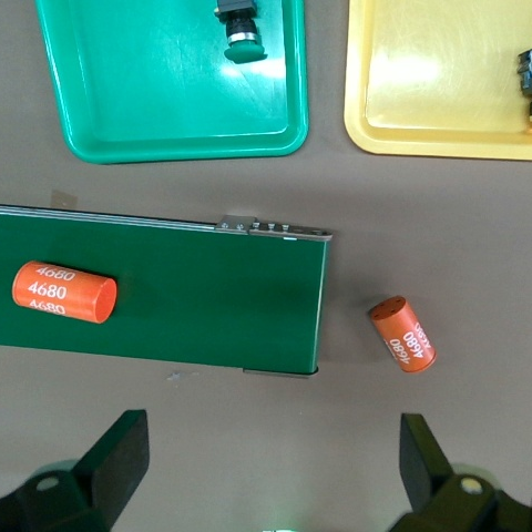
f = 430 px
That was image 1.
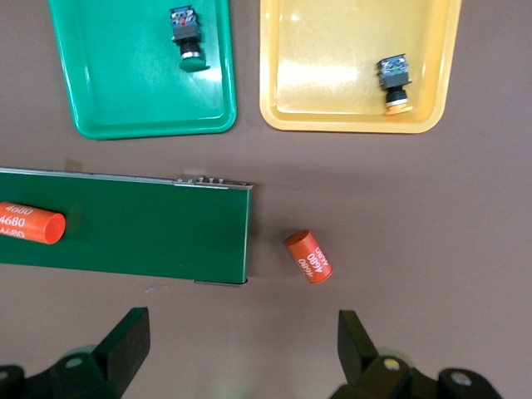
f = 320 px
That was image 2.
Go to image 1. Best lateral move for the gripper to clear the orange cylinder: right.
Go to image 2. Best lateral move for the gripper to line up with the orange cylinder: left.
